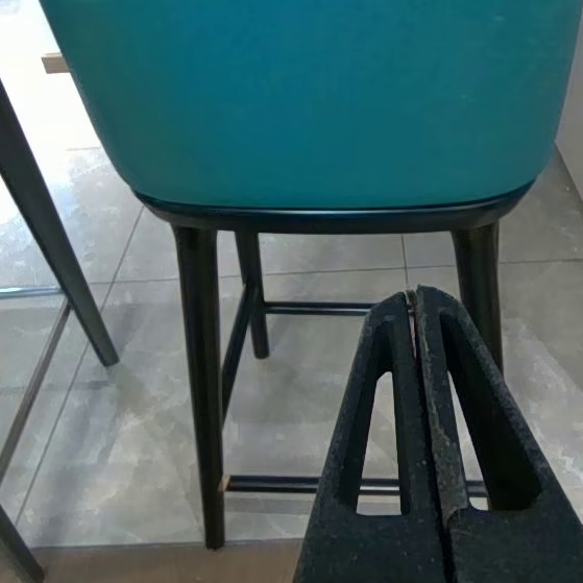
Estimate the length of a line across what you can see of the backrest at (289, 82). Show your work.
True size ≈ 35.7 cm
Edges: (76, 82), (565, 82)
Apparent size = 565 - 76 = 489 px
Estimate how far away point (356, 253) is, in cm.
143.4
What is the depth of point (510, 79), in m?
0.457
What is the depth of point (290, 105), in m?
0.466
